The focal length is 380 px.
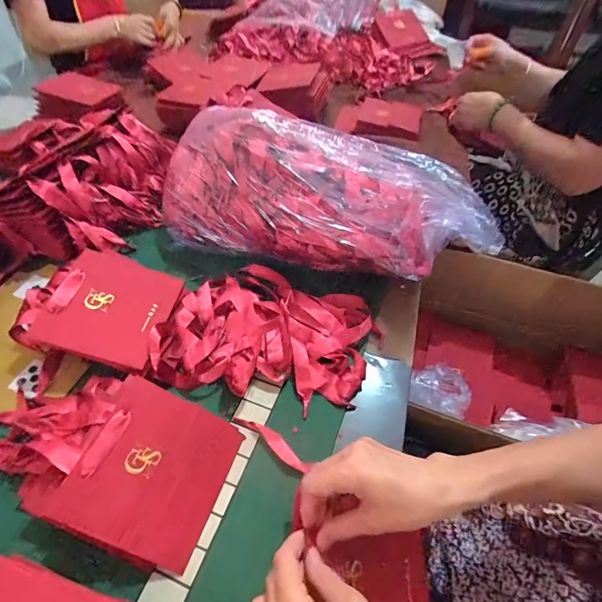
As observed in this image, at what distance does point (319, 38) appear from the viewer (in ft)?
3.643

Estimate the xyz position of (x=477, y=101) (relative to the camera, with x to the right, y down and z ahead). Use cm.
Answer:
(37.9, -42.9, 80.7)

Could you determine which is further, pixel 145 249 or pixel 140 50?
pixel 140 50

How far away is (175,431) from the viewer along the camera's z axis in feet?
1.320

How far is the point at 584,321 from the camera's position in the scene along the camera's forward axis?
78.4 cm

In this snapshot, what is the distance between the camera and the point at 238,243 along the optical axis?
56.5 centimetres

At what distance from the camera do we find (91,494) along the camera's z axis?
1.115ft

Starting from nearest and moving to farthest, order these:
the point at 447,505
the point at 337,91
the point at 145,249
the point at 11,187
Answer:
the point at 447,505
the point at 11,187
the point at 145,249
the point at 337,91

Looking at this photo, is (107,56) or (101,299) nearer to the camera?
(101,299)

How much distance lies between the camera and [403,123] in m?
0.955

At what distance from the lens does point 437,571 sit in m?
0.456

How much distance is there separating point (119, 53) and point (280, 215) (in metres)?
1.016

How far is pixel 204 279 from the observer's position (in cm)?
59.2

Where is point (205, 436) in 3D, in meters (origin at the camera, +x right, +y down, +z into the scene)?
(-0.105, 0.149, 0.413)

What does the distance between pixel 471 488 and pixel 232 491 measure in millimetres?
239

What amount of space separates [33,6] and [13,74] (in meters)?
1.424

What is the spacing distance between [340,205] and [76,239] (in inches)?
15.78

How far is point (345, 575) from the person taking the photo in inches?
13.31

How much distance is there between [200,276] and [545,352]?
2.417 feet

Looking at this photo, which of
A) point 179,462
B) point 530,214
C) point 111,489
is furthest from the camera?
point 530,214

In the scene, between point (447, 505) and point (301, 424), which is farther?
point (301, 424)

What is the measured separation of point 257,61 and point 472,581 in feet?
4.095

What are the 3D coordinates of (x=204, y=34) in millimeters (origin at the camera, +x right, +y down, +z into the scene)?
(-310, -856, 1209)
